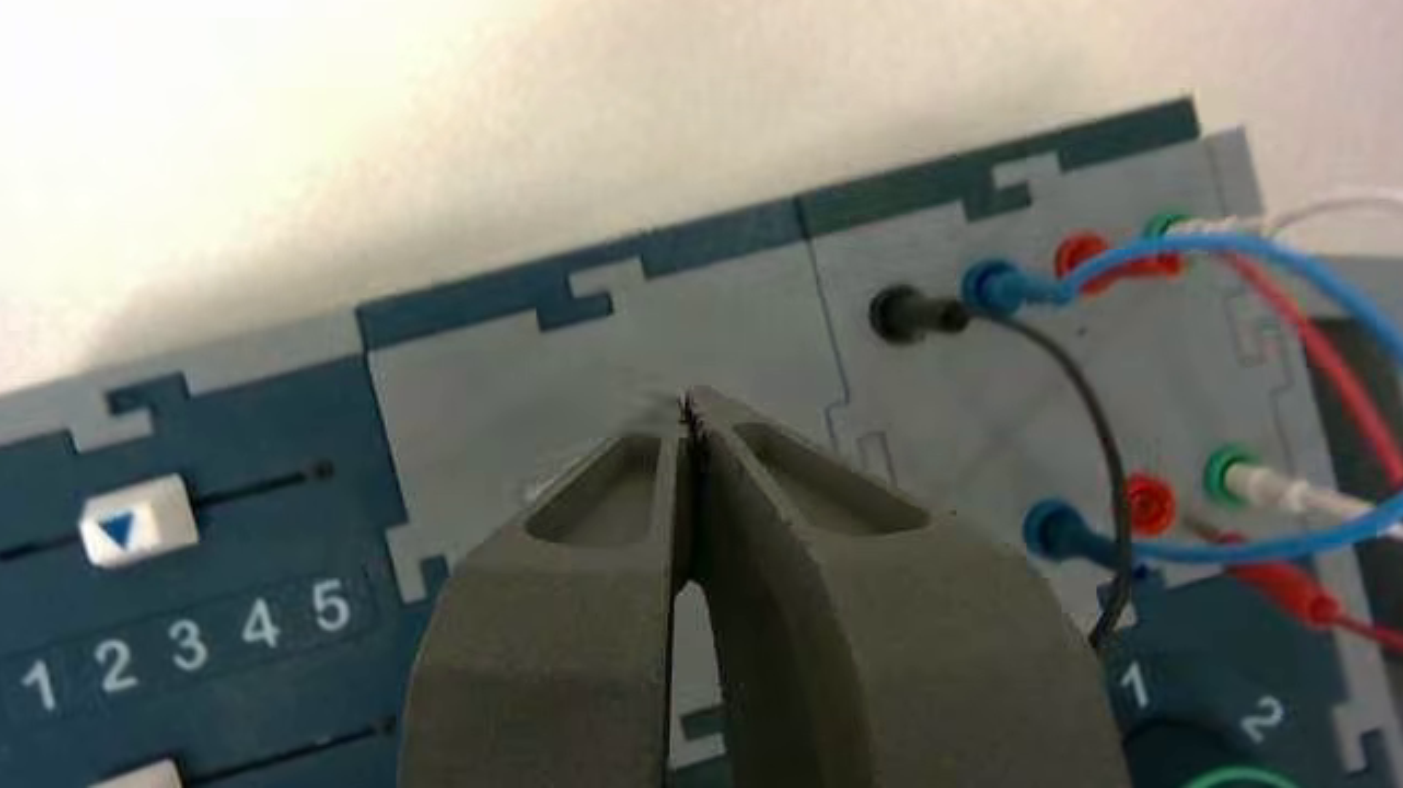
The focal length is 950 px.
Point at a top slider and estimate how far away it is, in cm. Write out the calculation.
Pixel: (134, 528)
Edges: (81, 539), (188, 507)
Size in the image = sqrt((188 - 81)**2 + (539 - 507)**2) = 112 px
Actual size ~ 2.2 cm
Depth = focal length * actual size / size in the image = 950 * 2.2 / 112 = 18.7 cm
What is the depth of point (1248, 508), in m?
0.22
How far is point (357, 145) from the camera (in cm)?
28.7
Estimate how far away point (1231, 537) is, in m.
0.22
